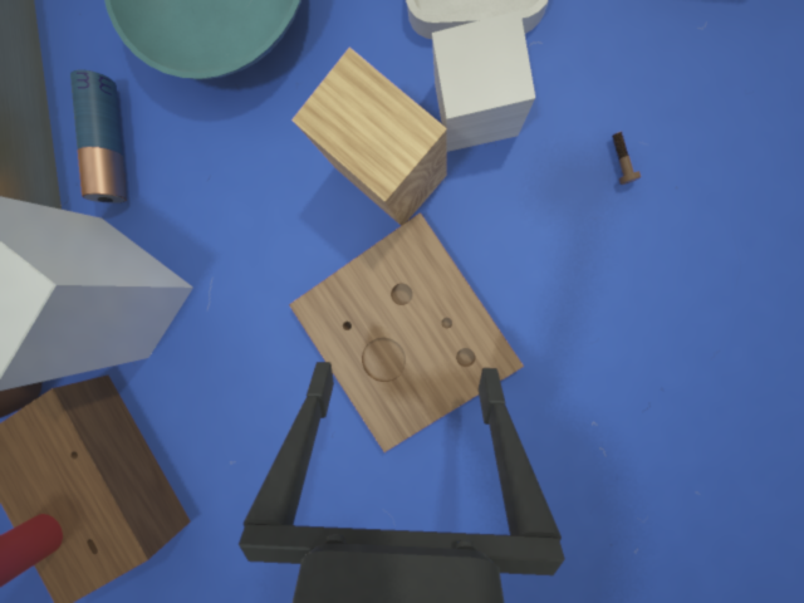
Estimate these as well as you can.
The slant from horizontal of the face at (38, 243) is 90°.
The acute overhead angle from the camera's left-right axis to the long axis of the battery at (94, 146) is 85°.
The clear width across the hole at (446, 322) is 0.6 cm.
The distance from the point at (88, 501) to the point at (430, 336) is 20.5 cm.
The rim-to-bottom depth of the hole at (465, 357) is 0.7 cm.
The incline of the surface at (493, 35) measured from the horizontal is 0°.
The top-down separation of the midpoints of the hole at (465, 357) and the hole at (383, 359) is 4.4 cm.
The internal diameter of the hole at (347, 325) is 0.5 cm.
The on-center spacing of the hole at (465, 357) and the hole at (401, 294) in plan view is 4.8 cm.
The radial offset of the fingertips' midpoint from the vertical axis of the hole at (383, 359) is 1.7 cm.
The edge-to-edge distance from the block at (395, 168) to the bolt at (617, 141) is 8.6 cm.
